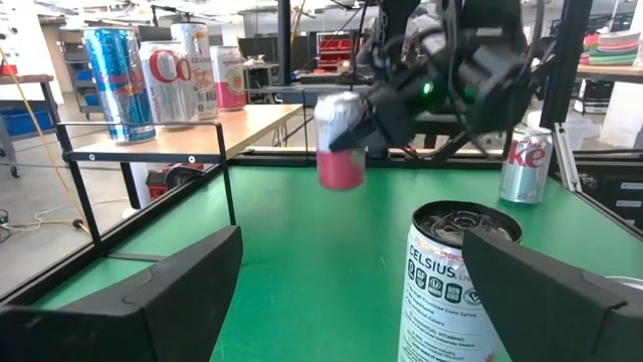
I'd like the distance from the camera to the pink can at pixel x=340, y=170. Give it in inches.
Its depth is about 15.8in.

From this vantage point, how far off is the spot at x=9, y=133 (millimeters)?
Looks like 3765mm.

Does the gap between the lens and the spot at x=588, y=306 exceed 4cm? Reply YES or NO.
YES

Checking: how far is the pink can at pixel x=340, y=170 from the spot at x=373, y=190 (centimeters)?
About 22.8cm, straight-line.

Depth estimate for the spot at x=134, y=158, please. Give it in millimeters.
I'd say 375mm.

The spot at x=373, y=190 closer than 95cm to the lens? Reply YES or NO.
YES

